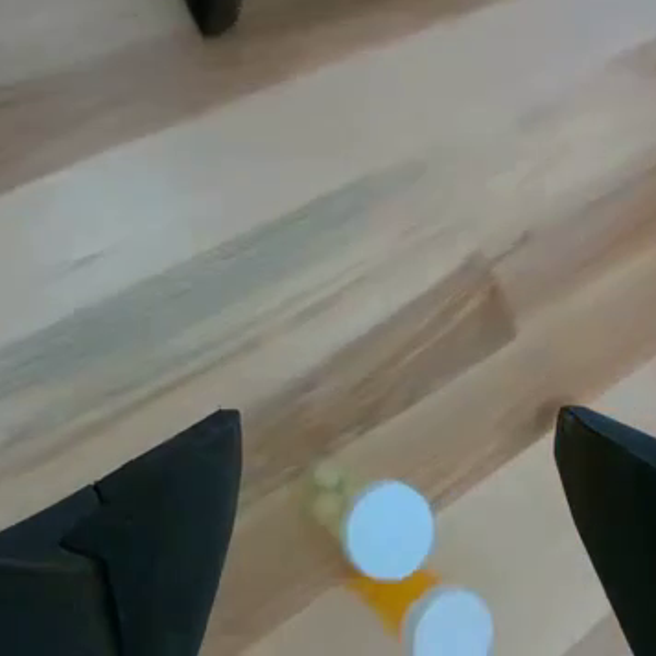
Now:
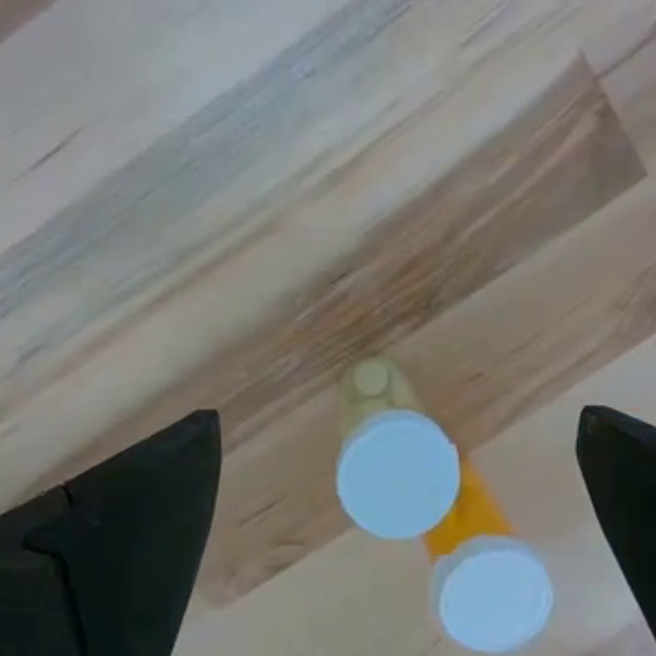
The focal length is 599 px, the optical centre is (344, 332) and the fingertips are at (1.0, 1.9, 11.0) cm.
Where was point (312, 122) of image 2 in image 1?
[293, 270]
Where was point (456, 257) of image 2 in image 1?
[394, 380]
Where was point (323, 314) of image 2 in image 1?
[291, 417]
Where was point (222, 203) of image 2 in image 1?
[216, 322]
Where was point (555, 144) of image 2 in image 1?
[461, 306]
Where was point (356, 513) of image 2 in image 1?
[359, 560]
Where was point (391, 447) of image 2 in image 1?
[387, 506]
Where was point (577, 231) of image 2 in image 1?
[476, 368]
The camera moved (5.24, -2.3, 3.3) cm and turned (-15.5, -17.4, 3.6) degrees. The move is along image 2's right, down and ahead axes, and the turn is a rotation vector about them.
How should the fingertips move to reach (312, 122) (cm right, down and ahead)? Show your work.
Same point in image 1: (293, 270)
Lens distortion: small
Corrected for the turn = (293, 270) rotated by (15.5, 17.4, -3.6) degrees = (471, 90)
Shift in x = 471 - 312 = 159 px
Pixels from centre = 471 - 344 = 127 px
Depth = (focal length * move right - pixels from centre * move ahead) / shift = (599 * 5.24 - 127 * 3.3) / 159 = (3138.76 - 419.1) / 159 = 2719.66 / 159 = 17.1 cm
Right of the camera = (x - centre x) * depth / focal length = (312 - 344) * 17.1 / 599 = -0.9 cm
Down from the camera = (y - centre y) * depth / focal length = (122 - 332) * 17.1 / 599 = -6.0 cm
From the fingertips = (right, down, depth) - fingertips = (-0.9, -6.0, 17.1) - (1.0, 1.9, 11.0) = (-1.9, -7.9, 6.1) cm
If I closed now, would that point be between the fingertips? no
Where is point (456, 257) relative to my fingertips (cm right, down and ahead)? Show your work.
Same point in image 1: (394, 380)
Lens distortion: small
Corrected for the turn = (394, 380) rotated by (15.5, 17.4, -3.6) degrees = (590, 203)
Shift in x = 590 - 456 = 134 px
Pixels from centre = 590 - 344 = 246 px
Depth = (focal length * move right - pixels from centre * move ahead) / shift = (599 * 5.24 - 246 * 3.3) / 134 = (3138.76 - 811.8) / 134 = 2326.96 / 134 = 17.4 cm
Right of the camera = (x - centre x) * depth / focal length = (456 - 344) * 17.4 / 599 = 3.3 cm
Down from the camera = (y - centre y) * depth / focal length = (257 - 332) * 17.4 / 599 = -2.2 cm
From the fingertips = (right, down, depth) - fingertips = (3.3, -2.2, 17.4) - (1.0, 1.9, 11.0) = (2.3, -4.1, 6.4) cm
If I closed now, would that point be between the fingertips? no
